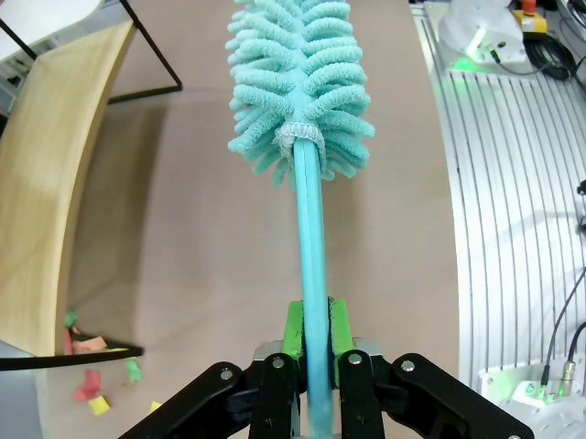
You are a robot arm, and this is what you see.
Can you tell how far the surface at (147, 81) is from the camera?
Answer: 0.500 metres
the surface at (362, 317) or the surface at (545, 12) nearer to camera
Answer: the surface at (362, 317)
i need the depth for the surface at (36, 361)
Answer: 0.201 metres
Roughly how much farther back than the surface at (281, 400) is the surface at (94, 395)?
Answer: 0.284 metres
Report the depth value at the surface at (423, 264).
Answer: 0.374 metres
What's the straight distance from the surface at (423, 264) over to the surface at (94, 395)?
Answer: 0.484 metres
